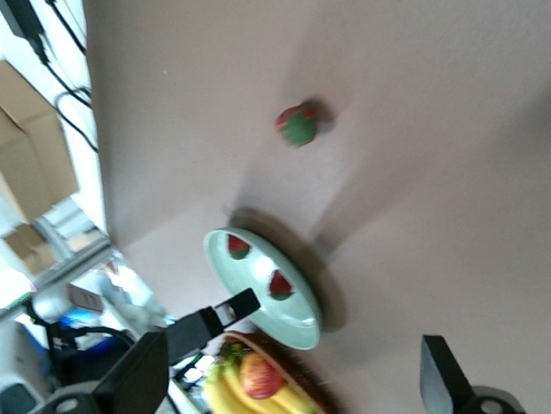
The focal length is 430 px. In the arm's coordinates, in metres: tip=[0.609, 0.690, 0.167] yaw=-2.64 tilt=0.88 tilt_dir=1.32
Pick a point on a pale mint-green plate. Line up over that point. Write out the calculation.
Pale mint-green plate: pixel (291, 319)
Where the gripper would land: (478, 147)
Gap right in the image ≈ -0.172 m
Gap up in the image ≈ -0.348 m
Image right, in the arm's axes = (cos(yaw), sin(yaw)) = (cos(-2.64), sin(-2.64)) = (-0.877, -0.481)
Image up, in the arm's axes = (-sin(yaw), cos(yaw)) = (0.481, -0.877)
Move = gap right × image right + gap up × image up = -0.172 × (-0.877, -0.481) + (-0.348) × (0.481, -0.877) = (-0.017, 0.388) m
Target = tip + move = (0.609, 0.690) + (-0.017, 0.388) = (0.592, 1.078) m
Distance to move = √((-0.017)² + 0.388²) = 0.388 m
Lined up to begin with (within 0.02 m)? 0.388 ≥ 0.02, so no
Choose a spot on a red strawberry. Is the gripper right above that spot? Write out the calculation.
Red strawberry: pixel (281, 290)
Where the gripper would land: (478, 147)
Gap right in the image ≈ -0.173 m
Gap up in the image ≈ -0.277 m
Image right, in the arm's axes = (cos(yaw), sin(yaw)) = (cos(-2.64), sin(-2.64)) = (-0.877, -0.481)
Image up, in the arm's axes = (-sin(yaw), cos(yaw)) = (0.481, -0.877)
Move = gap right × image right + gap up × image up = -0.173 × (-0.877, -0.481) + (-0.277) × (0.481, -0.877) = (0.018, 0.326) m
Target = tip + move = (0.609, 0.690) + (0.018, 0.326) = (0.627, 1.016) m
Distance to move = √(0.018² + 0.326²) = 0.326 m
Lined up (within 0.02 m)? 0.326 ≥ 0.02, so no
